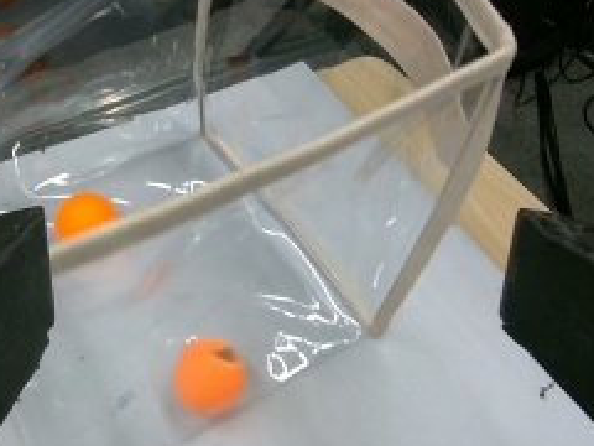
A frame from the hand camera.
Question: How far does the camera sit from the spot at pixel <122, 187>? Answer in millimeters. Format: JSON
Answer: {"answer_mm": 380}

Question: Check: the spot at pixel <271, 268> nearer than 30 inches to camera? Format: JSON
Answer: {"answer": true}

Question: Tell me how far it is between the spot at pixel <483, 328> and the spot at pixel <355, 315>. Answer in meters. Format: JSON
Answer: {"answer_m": 0.084}

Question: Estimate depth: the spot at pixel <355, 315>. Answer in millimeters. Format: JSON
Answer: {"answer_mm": 357}

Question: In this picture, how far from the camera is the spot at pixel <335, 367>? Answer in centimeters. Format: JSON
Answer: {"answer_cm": 33.5}

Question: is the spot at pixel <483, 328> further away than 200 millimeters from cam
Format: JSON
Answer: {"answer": true}

